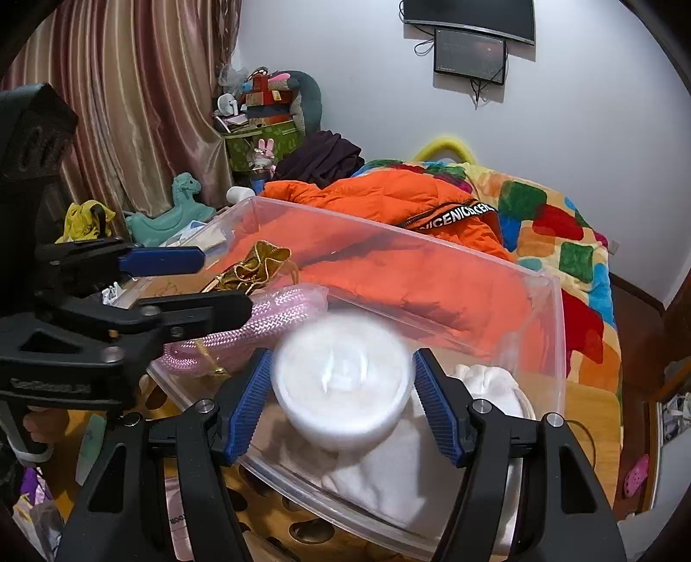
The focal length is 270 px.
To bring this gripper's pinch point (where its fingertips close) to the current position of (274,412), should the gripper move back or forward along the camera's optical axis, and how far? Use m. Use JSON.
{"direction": "forward", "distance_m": 0.030}

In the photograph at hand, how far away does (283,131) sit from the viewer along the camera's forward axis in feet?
4.733

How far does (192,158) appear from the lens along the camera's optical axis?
144.3cm

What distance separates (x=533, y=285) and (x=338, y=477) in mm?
159

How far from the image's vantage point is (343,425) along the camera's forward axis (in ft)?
0.275

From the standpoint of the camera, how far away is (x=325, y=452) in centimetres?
13.1

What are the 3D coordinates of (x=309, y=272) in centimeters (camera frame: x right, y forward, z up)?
(-2.8, 24.3, 1.4)

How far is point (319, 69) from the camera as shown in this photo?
1333mm

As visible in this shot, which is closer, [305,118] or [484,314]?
[484,314]

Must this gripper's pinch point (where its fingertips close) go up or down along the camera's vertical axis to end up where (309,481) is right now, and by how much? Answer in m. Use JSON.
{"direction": "down", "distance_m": 0.077}

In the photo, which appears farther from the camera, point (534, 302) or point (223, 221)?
point (223, 221)

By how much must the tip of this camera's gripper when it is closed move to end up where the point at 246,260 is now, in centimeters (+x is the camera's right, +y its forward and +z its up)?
(-5.8, 2.7, 5.3)

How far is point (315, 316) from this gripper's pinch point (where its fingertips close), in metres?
0.026

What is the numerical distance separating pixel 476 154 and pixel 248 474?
1711mm

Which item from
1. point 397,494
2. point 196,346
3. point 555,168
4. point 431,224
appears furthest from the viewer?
point 555,168

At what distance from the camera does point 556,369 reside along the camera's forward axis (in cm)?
8.8

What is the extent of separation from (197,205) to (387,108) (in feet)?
4.545

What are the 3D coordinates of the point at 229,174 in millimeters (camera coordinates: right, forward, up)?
(-778, 1637, 788)

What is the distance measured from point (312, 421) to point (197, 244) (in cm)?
16.7

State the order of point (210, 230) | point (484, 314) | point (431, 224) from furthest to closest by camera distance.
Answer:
point (431, 224)
point (210, 230)
point (484, 314)

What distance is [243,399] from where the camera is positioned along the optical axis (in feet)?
0.259

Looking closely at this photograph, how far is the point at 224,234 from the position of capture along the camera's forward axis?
8.28 inches

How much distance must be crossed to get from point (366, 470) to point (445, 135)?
1677 mm

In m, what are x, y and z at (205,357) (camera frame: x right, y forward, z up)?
(-0.073, 0.129, -0.038)

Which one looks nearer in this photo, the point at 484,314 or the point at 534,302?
the point at 534,302

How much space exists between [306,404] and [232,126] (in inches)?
74.70

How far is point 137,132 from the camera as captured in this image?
1078 mm
